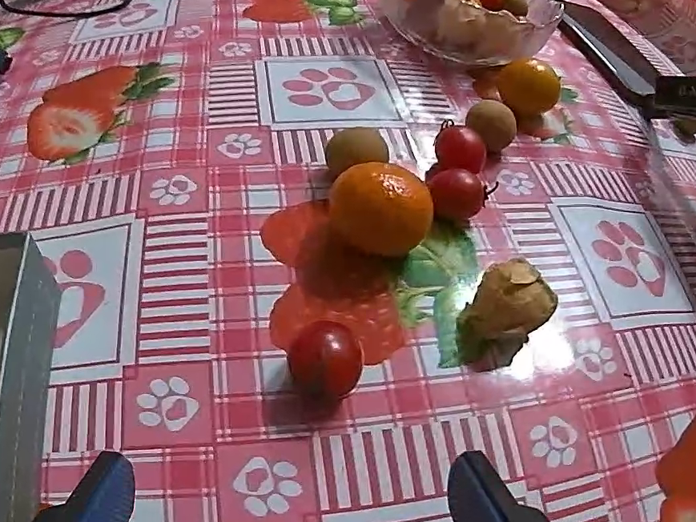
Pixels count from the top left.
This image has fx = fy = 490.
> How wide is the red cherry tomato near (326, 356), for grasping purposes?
2.2 cm
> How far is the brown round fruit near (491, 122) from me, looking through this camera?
20.3 cm
